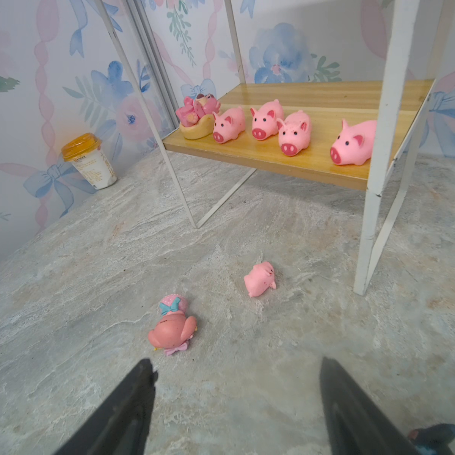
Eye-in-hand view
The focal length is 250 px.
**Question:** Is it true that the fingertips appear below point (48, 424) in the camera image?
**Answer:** No

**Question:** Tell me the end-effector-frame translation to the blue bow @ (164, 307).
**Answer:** 10.0 cm to the left, 14.3 cm down, 18.7 cm forward

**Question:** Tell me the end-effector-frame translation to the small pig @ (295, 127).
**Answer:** 5.0 cm to the right, 5.9 cm up, 19.5 cm forward

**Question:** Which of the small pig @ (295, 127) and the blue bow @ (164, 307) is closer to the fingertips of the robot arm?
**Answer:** The small pig

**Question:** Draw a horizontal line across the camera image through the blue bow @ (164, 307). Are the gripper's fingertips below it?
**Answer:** Yes

